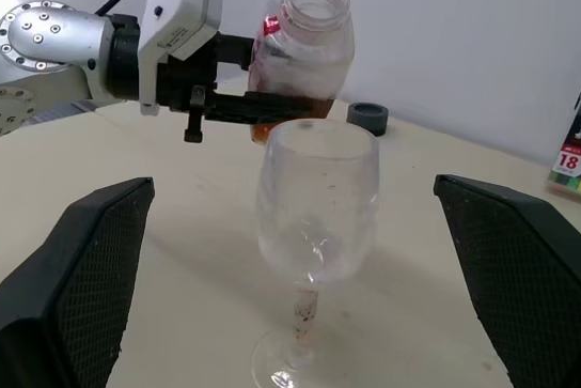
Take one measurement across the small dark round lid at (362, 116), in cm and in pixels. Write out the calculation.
True size ≈ 6.0 cm
Endpoints: (348, 113), (387, 123)
Size in pixels = √((387 − 348)² + (123 − 113)²) = 40 px
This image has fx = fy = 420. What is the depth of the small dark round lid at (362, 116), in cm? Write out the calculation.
Depth = focal length × true size ÷ size in pixels = 420 × 6.0 ÷ 40 = 63.0 cm
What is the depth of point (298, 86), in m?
0.263
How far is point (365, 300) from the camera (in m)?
0.335
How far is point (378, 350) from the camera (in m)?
0.294
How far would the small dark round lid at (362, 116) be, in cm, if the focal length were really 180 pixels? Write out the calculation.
Depth = focal length × true size ÷ size in pixels = 180 × 6.0 ÷ 40 = 27.0 cm
